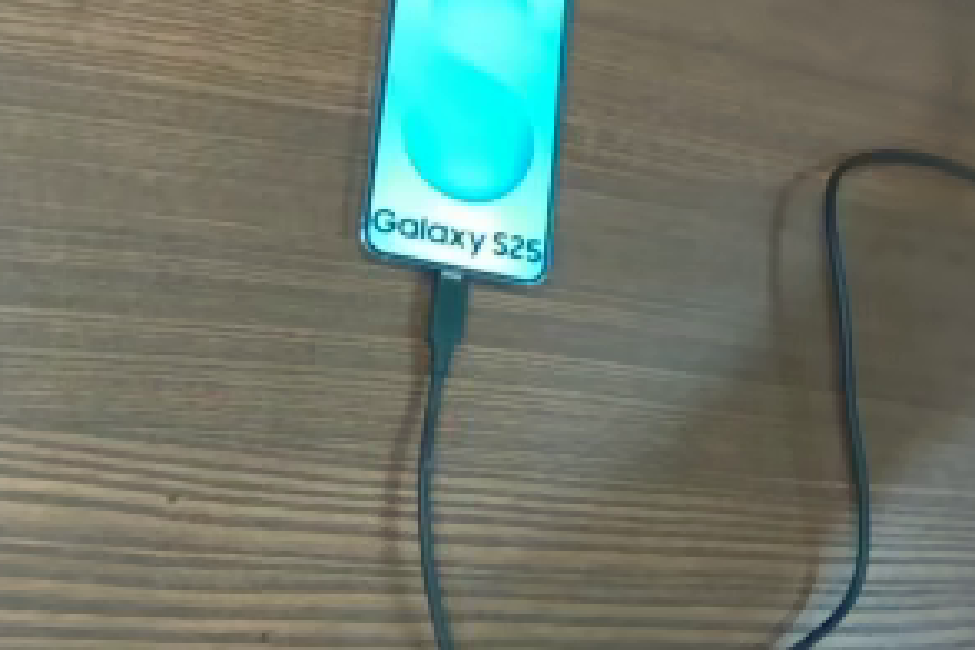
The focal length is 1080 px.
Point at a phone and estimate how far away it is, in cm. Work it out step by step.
Pixel: (475, 38)
Edge pixels: (387, 73), (558, 95)
Span in pixels = sqrt((558 - 387)**2 + (95 - 73)**2) = 172 px
Actual span ~ 6.6 cm
Distance = focal length * actual span / span in pixels = 1080 * 6.6 / 172 = 41.4 cm
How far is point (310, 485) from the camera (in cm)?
35.9
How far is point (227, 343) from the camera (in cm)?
35.7
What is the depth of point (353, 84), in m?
0.386
